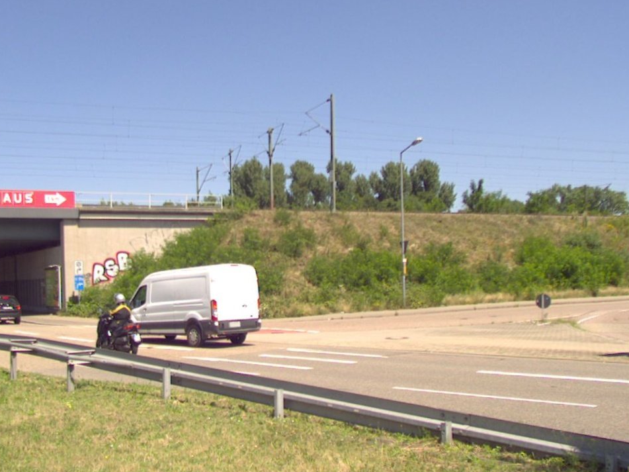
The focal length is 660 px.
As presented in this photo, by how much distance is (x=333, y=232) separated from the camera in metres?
45.7

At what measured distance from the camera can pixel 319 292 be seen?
37.4 meters

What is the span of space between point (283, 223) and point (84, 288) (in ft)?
44.9

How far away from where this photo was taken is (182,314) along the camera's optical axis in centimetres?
2052

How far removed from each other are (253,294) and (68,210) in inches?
983

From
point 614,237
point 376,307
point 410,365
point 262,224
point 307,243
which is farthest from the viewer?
point 614,237

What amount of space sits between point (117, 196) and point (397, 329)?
22.6 metres

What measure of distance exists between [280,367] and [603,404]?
7.14 meters

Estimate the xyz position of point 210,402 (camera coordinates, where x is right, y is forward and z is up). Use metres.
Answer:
(-1.34, 8.35, -2.10)

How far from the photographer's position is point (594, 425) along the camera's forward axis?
784 centimetres

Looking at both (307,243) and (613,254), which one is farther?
(613,254)

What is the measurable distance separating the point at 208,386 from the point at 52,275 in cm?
3799

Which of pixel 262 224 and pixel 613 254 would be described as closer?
pixel 262 224

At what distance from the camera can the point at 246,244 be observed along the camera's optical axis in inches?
1602

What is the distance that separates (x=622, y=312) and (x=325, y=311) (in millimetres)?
14146

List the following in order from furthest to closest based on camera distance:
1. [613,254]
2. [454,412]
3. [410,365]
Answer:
[613,254]
[410,365]
[454,412]

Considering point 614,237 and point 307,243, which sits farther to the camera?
point 614,237

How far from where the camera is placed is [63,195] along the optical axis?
133ft

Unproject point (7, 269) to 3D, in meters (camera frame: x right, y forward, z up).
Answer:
(-26.93, 54.89, -2.76)

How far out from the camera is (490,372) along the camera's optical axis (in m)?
13.7

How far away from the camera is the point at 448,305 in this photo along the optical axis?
38089mm

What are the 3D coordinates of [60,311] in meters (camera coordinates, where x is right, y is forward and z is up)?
(-16.42, 40.77, -4.66)

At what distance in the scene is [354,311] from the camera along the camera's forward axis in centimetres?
3503
